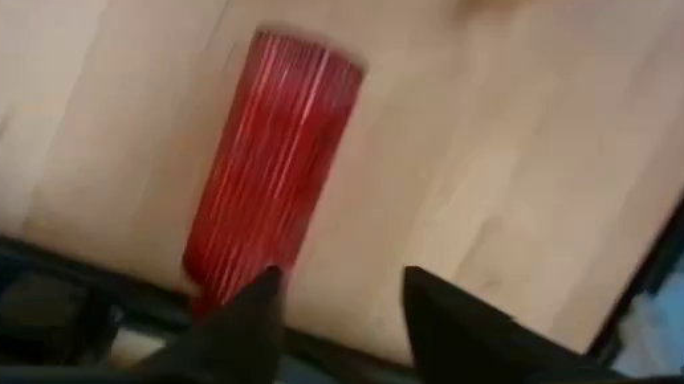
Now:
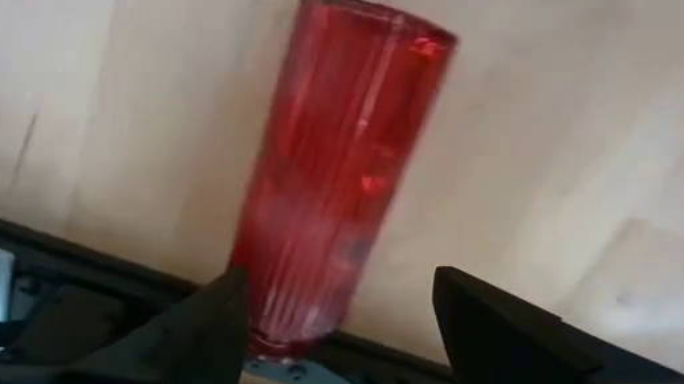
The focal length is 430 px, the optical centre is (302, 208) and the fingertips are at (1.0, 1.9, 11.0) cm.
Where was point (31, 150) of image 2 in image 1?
out of view
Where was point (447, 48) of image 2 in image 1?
[359, 75]
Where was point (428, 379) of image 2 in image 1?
[362, 360]
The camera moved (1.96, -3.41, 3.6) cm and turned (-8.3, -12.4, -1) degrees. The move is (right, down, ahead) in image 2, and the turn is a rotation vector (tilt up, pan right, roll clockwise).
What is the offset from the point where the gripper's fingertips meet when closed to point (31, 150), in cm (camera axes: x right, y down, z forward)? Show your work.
Same point in image 1: out of view, so can't triangulate
Estimated depth: about 17.8 cm
Right of the camera = (x - centre x) * depth / focal length = (31 - 302) * 17.8 / 430 = -11.2 cm
Down from the camera = (y - centre y) * depth / focal length = (150 - 208) * 17.8 / 430 = -2.4 cm
From the fingertips = (right, down, depth) - fingertips = (-11.2, -2.4, 17.8) - (1.0, 1.9, 11.0) = (-12.2, -4.3, 6.8) cm
Between the fingers? no
